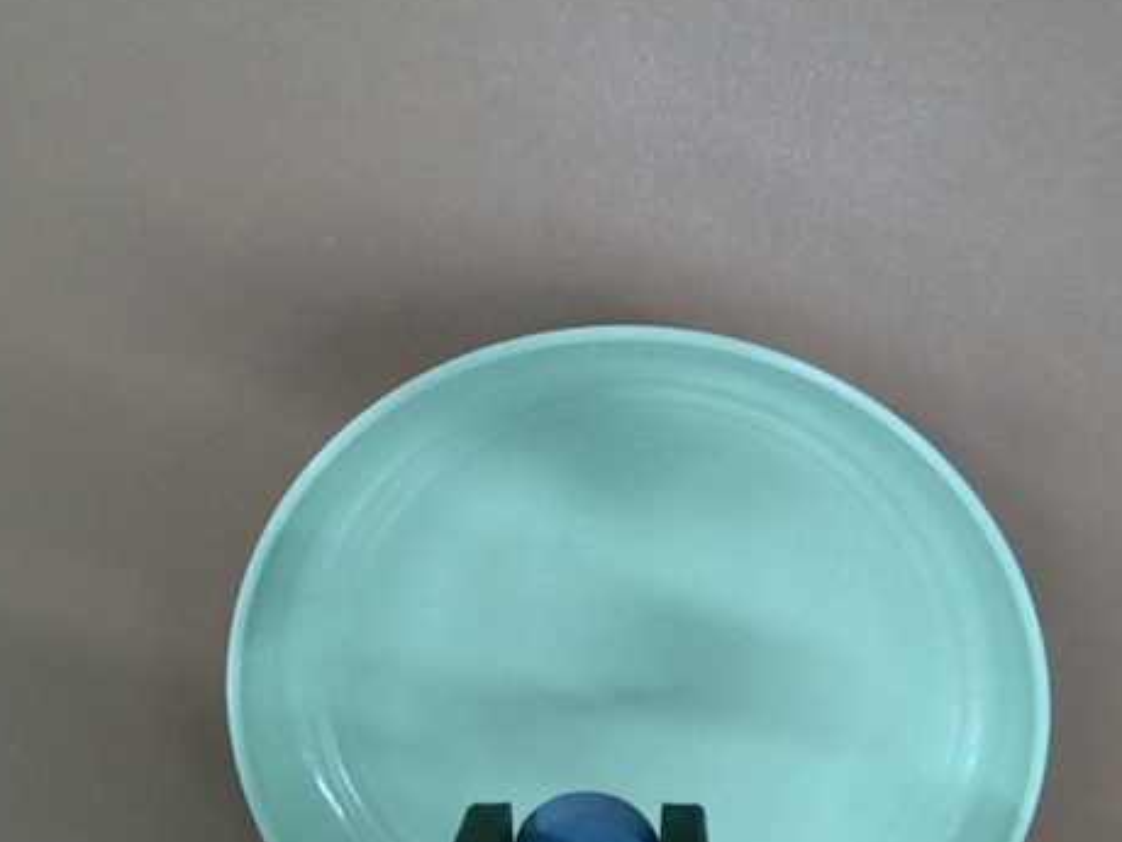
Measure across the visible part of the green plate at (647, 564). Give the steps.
Actual size ≈ 18.8 cm
Edges: (237, 611), (1045, 662)
Size in the image = √((1045 − 237)² + (662 − 611)²) = 810 px
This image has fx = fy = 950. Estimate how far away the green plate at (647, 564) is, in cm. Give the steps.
Distance = focal length × actual size ÷ size in the image = 950 × 18.8 ÷ 810 = 22.0 cm
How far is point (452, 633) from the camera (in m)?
0.25
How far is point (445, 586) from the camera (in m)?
0.24
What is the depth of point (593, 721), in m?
0.25
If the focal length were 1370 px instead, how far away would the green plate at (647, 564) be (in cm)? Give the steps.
Distance = focal length × actual size ÷ size in the image = 1370 × 18.8 ÷ 810 = 31.8 cm
